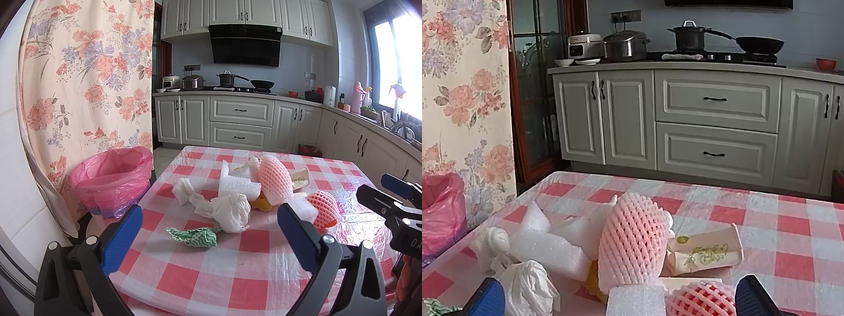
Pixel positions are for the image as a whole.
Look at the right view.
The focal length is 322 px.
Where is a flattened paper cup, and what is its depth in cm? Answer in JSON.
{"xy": [704, 254], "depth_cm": 37.9}
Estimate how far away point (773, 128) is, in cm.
158.7
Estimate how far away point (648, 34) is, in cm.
218.7
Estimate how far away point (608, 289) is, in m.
0.32
